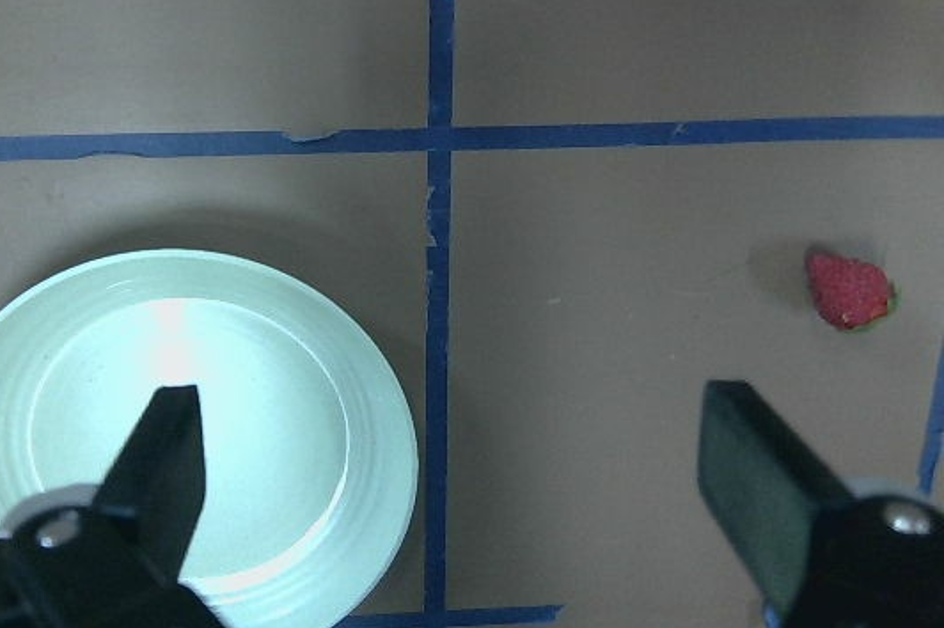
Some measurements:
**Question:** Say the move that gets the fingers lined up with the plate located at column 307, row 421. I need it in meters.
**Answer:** Left 0.051 metres, down 0.095 metres

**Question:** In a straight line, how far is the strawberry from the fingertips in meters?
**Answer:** 0.258 metres

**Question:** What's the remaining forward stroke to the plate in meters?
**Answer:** 0.185 metres

